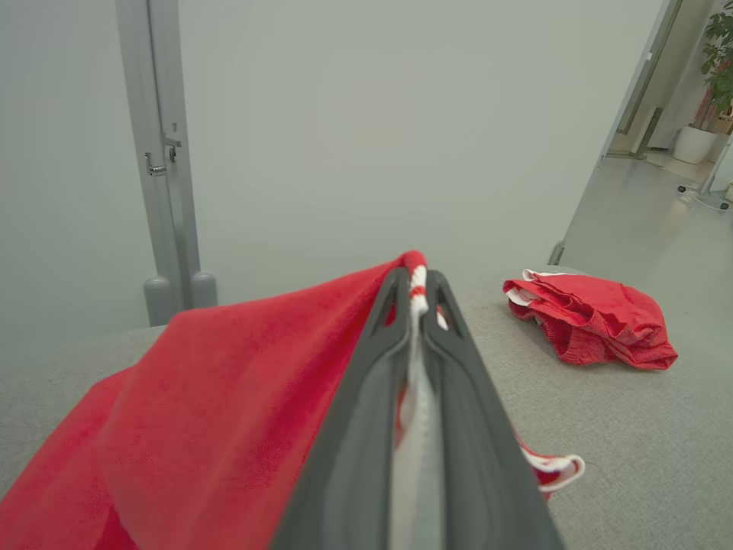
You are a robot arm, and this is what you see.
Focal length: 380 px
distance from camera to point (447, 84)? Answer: 24.9 inches
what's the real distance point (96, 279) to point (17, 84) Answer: 10.6 inches
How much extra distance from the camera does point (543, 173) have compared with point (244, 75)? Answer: 11.8 inches
